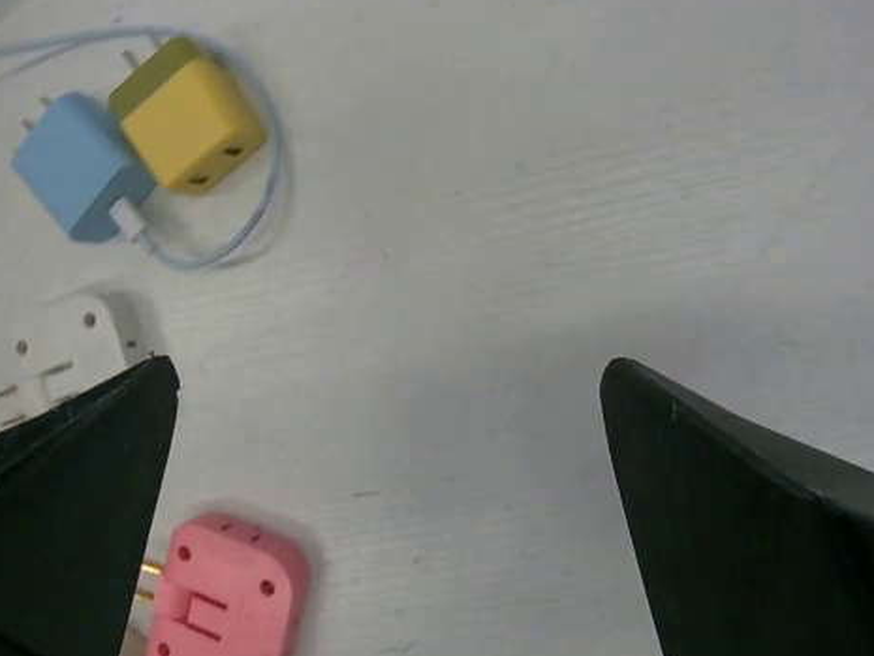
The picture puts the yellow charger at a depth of 26.4 cm.
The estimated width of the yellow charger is 4.4 cm.
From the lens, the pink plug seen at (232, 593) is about 27.0 cm away.
